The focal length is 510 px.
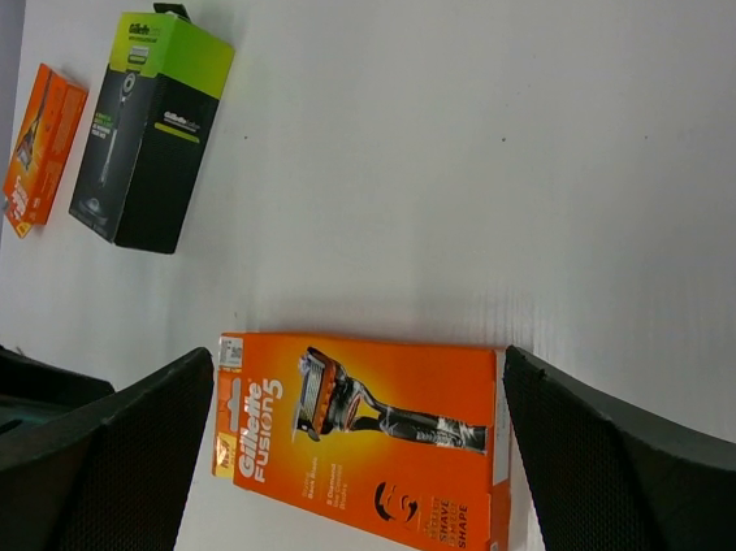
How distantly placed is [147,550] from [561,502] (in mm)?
87

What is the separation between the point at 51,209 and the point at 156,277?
0.269 metres

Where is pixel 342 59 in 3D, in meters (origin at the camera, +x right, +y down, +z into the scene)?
(-0.017, -0.144, 0.340)

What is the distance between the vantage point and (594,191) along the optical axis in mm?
233

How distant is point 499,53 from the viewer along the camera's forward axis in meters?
0.270

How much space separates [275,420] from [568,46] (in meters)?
0.261

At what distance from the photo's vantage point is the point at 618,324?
0.723ft

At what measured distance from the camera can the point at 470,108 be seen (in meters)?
0.277

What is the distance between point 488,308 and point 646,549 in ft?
0.611

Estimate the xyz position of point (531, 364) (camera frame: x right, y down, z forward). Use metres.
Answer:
(0.041, 0.022, 0.127)

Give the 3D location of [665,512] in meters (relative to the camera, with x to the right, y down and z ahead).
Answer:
(0.042, 0.033, 0.070)

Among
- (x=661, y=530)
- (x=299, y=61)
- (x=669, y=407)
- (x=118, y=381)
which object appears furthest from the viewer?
(x=118, y=381)

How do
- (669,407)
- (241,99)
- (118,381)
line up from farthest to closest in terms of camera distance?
(118,381), (241,99), (669,407)

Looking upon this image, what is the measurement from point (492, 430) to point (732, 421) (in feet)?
0.299

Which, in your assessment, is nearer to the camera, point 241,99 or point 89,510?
point 89,510

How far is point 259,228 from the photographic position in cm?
37.3

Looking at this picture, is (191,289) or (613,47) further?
(191,289)

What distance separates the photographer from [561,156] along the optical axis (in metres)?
0.245

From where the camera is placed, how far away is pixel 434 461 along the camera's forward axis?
240mm

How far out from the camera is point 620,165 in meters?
0.228

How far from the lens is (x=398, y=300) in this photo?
0.956ft

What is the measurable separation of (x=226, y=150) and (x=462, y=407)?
0.285 m

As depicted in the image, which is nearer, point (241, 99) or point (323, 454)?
point (323, 454)
